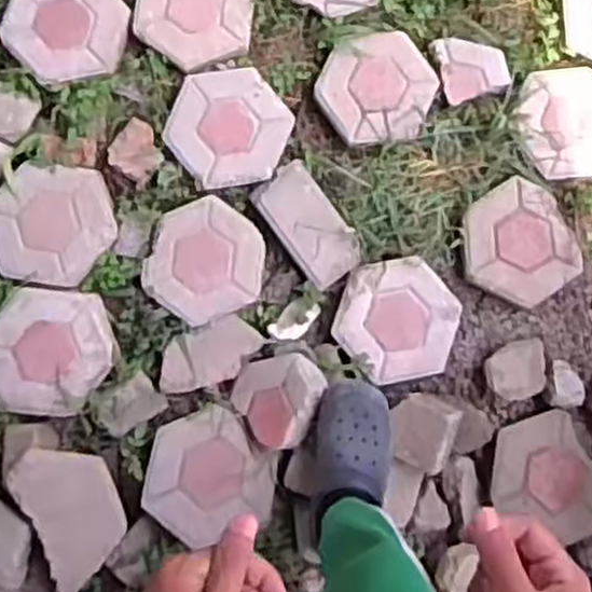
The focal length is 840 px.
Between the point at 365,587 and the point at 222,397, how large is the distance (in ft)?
1.999

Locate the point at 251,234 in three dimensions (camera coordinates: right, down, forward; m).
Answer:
(-0.073, -0.109, 1.431)

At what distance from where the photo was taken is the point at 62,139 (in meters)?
1.424

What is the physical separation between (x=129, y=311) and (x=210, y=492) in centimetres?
31.6

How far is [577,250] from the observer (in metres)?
1.370

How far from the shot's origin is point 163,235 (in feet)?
4.709

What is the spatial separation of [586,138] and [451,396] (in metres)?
0.501

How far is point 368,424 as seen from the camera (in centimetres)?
132.3

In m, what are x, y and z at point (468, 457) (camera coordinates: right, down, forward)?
(0.285, 0.256, 1.411)

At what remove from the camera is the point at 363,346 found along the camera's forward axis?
1.401 m

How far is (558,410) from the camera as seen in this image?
1382 mm

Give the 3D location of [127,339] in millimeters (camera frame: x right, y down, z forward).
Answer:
(-272, 62, 1434)

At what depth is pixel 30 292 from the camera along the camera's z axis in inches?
55.94

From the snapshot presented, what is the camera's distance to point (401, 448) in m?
1.358

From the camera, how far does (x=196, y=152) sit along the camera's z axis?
1.420m
